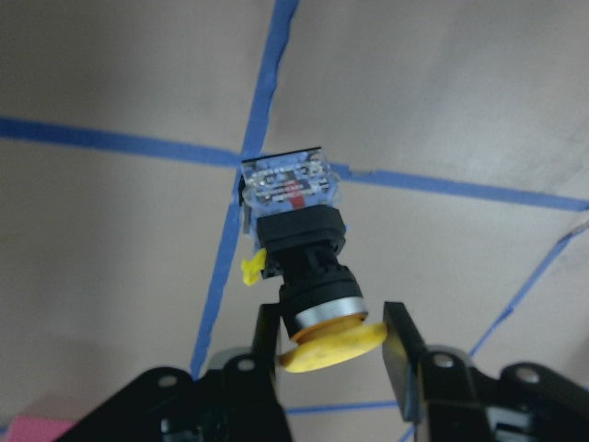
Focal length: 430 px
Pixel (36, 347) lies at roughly 0.255 meters from the camera.
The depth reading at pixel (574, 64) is 0.223 meters.
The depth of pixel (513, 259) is 0.313 meters.
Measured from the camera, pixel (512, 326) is 0.372 meters away.
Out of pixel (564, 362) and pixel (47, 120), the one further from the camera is pixel (564, 362).
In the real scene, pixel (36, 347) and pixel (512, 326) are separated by 0.360 meters, point to point.
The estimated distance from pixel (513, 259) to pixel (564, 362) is 0.212 meters.
